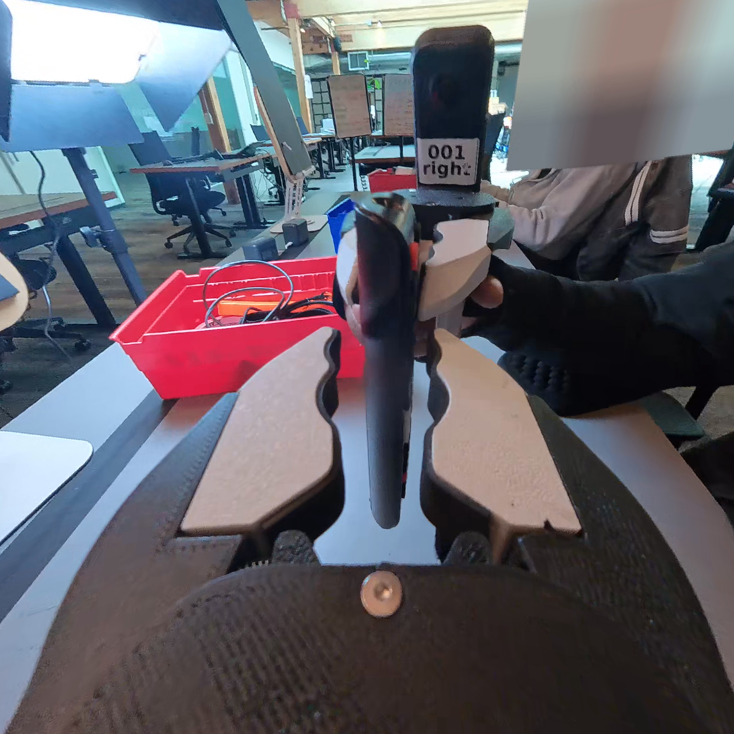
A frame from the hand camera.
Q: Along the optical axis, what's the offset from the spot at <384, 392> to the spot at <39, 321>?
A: The spot at <39, 321> sits deeper in the scene than the spot at <384, 392>, by 195.9 cm.
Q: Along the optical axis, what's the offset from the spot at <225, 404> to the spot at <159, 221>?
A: The spot at <159, 221> sits deeper in the scene than the spot at <225, 404>, by 452.0 cm.
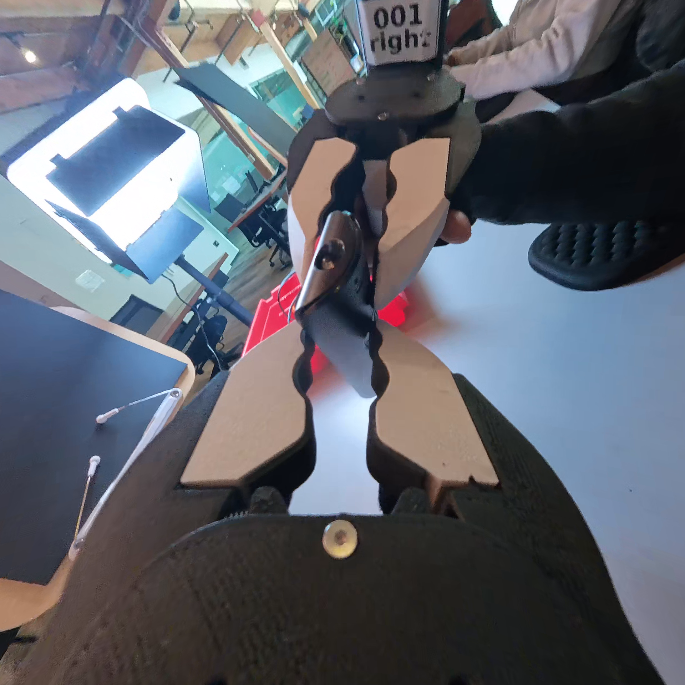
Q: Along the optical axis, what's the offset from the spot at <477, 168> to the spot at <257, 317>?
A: The spot at <257, 317> sits deeper in the scene than the spot at <477, 168>, by 38.3 cm.
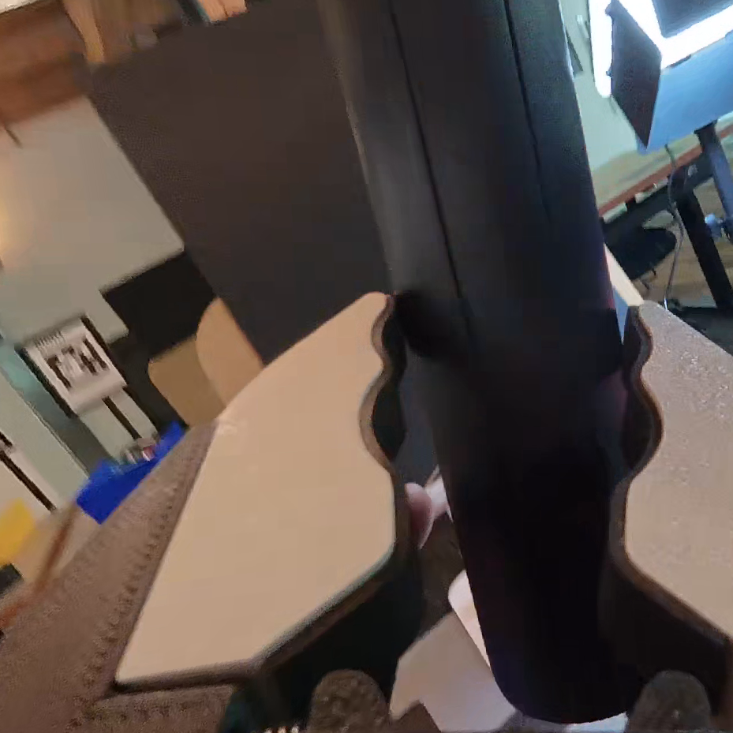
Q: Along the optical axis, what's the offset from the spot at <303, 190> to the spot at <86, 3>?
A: The spot at <86, 3> sits deeper in the scene than the spot at <303, 190>, by 408.1 cm.
